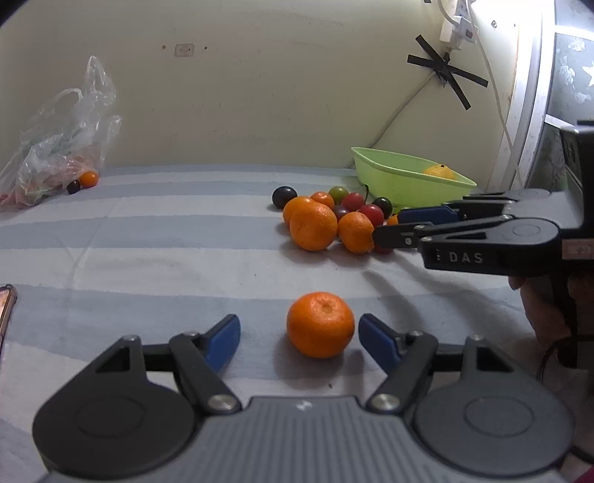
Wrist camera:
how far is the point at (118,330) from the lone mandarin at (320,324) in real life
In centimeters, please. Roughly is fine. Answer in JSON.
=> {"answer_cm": 13}
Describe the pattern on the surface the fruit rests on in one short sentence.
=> It has broad grey and white stripes.
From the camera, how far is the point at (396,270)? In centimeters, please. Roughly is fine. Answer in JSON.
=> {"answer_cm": 23}
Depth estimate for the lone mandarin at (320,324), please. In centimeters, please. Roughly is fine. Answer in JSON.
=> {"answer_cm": 14}
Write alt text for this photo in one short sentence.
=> An orange fruit sits between the blue-tipped jaws of a gripper, with a second gripper, more fruit and a green bowl behind it.
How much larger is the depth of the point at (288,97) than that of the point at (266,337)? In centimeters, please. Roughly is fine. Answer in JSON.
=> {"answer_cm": 27}
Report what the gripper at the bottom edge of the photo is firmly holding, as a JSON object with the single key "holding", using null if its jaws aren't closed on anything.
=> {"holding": null}
